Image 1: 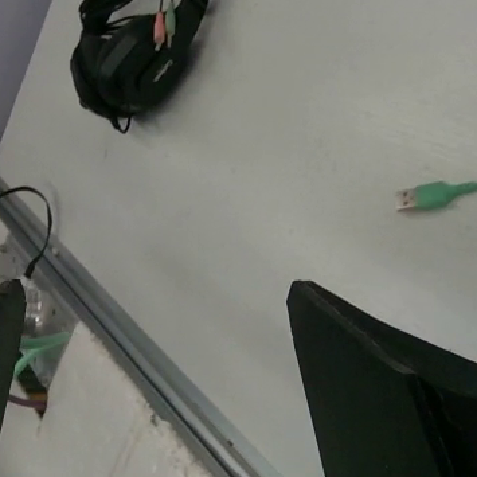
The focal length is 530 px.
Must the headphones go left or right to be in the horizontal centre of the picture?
right
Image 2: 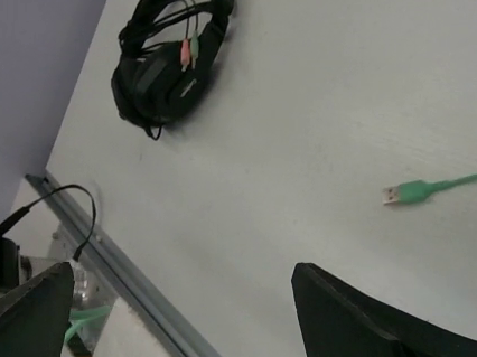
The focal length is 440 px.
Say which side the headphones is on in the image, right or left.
left
